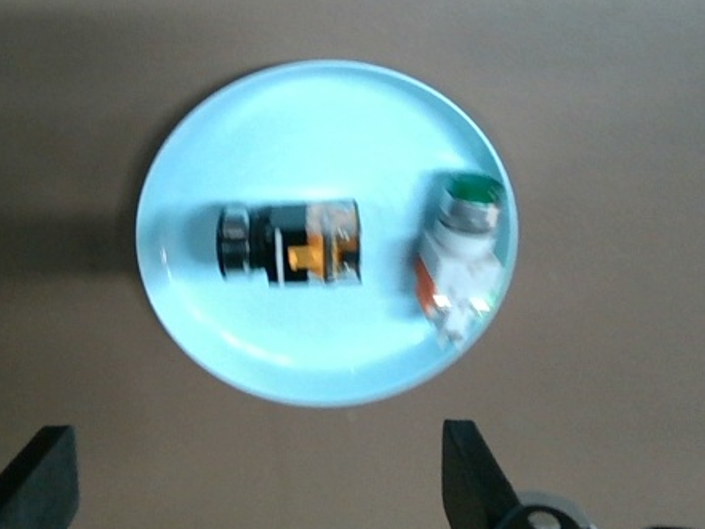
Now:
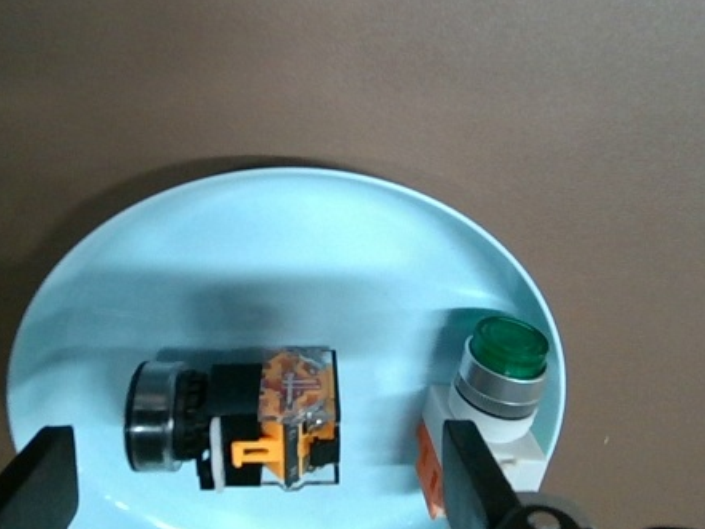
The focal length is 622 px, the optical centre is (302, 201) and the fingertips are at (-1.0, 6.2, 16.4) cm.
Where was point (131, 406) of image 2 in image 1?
[221, 236]
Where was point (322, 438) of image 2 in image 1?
[349, 251]
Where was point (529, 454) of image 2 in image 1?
[491, 263]
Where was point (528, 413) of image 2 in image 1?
[488, 232]
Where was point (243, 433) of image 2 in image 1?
[297, 240]
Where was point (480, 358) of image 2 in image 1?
[455, 197]
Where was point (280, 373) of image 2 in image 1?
[319, 213]
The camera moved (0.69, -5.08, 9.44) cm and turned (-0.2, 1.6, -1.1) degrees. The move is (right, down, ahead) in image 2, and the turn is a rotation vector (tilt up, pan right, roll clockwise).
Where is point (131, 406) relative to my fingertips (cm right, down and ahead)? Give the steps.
Match in image 1: (221, 236)
Lens distortion: small
With the camera's turn undone = (221, 236) rotated by (0.2, -1.6, 1.1) degrees = (203, 232)
Disparity in y = 232 − 406 = -174 px
Pixels from centre = 232 − 201 = 31 px
Depth = (focal length × move down − pixels from centre × move ahead) ÷ disparity = (622 × (-5.08) − 31 × 9.44) ÷ (-174) = (-3159.76 − 292.64) ÷ (-174) = -3452.4 ÷ (-174) = 19.8 cm
Right of the camera = (x − centre x) × depth ÷ focal length = (131 − 302) × 19.8 ÷ 622 = -5.4 cm
Down from the camera = (y − centre y) × depth ÷ focal length = (406 − 201) × 19.8 ÷ 622 = 6.5 cm
Offset = (right, down, depth) − fingertips = (-5.4, 6.5, 19.8) − (-1.0, 6.2, 16.4) = (-4.4, 0.3, 3.4) cm
Would closing now pinch that exact spot? no
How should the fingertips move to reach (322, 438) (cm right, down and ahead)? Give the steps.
Match in image 1: (349, 251)
Lens distortion: small
With the camera's turn undone = (349, 251) rotated by (0.2, -1.6, 1.1) degrees = (331, 249)
Disparity in y = 249 − 438 = -189 px
Pixels from centre = 249 − 201 = 48 px
Depth = (focal length × move down − pixels from centre × move ahead) ÷ disparity = (622 × (-5.08) − 48 × 9.44) ÷ (-189) = (-3159.76 − 453.12) ÷ (-189) = -3612.88 ÷ (-189) = 19.1 cm
Right of the camera = (x − centre x) × depth ÷ focal length = (322 − 302) × 19.1 ÷ 622 = 0.6 cm
Down from the camera = (y − centre y) × depth ÷ focal length = (438 − 201) × 19.1 ÷ 622 = 7.3 cm
Offset = (right, down, depth) − fingertips = (0.6, 7.3, 19.1) − (-1.0, 6.2, 16.4) = (1.6, 1.1, 2.7) cm
Would closing now pinch that exact spot? no
